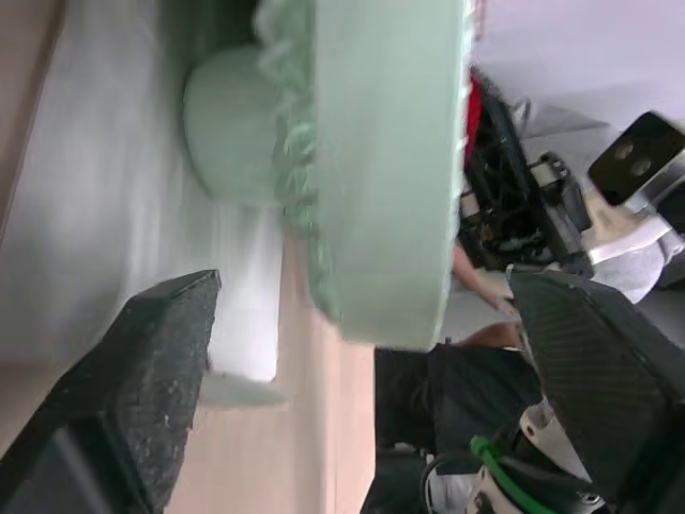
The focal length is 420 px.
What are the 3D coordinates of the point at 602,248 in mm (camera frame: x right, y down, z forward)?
(129, -4, 211)

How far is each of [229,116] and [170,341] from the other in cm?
7.2

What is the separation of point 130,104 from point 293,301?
0.152 metres

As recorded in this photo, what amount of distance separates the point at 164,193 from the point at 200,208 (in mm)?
19

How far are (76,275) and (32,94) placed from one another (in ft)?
0.112

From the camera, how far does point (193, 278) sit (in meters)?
0.090

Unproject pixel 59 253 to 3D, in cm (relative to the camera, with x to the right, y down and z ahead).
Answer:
(-5.4, -0.1, 8.0)

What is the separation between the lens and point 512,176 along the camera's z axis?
0.213 metres

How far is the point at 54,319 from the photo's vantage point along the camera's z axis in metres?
0.079

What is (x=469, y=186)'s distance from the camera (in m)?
0.227

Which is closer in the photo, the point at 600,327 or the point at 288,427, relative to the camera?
the point at 600,327

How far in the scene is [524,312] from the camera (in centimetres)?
9.4

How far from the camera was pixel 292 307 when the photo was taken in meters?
0.235

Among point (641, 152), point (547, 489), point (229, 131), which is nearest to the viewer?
point (229, 131)

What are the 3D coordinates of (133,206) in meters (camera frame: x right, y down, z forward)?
(-0.051, -0.012, 0.101)

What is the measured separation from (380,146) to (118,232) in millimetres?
65

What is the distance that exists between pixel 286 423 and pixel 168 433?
16.5 centimetres

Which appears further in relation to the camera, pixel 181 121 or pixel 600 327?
pixel 181 121

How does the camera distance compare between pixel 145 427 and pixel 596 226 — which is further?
pixel 596 226

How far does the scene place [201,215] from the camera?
0.132 metres

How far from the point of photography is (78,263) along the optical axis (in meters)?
0.085

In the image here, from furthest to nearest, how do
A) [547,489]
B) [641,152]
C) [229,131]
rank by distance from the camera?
[547,489]
[641,152]
[229,131]

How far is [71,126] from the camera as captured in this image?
0.084m
